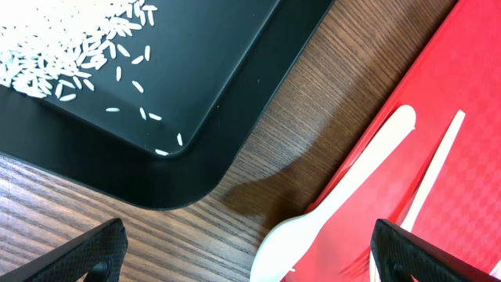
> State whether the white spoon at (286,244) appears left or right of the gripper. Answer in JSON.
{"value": "right"}
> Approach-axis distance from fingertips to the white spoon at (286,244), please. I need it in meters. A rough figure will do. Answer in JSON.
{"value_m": 0.04}
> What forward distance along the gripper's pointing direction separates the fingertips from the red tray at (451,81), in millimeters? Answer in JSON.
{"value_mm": 120}
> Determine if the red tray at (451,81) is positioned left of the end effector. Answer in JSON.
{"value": false}
